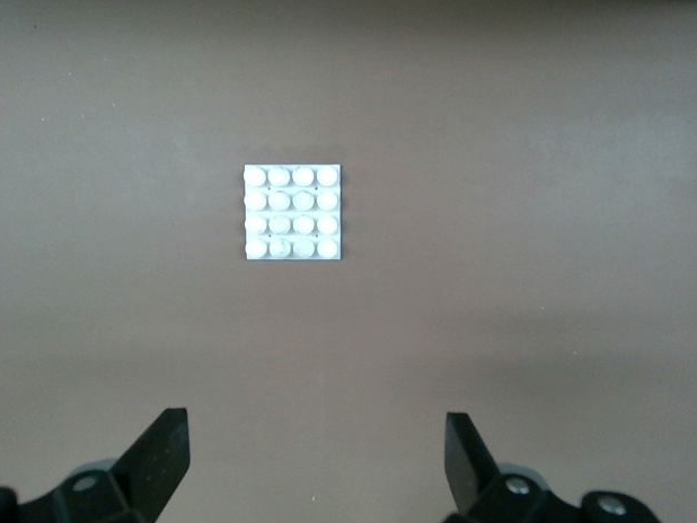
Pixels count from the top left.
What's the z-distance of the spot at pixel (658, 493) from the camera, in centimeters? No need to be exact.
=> 62 cm
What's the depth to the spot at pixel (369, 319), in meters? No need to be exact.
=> 0.61 m
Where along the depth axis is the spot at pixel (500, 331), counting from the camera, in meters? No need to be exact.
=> 0.61 m
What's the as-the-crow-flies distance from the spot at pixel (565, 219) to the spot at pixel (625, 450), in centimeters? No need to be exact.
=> 35 cm
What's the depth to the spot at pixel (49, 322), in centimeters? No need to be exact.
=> 62 cm
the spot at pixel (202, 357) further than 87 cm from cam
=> no
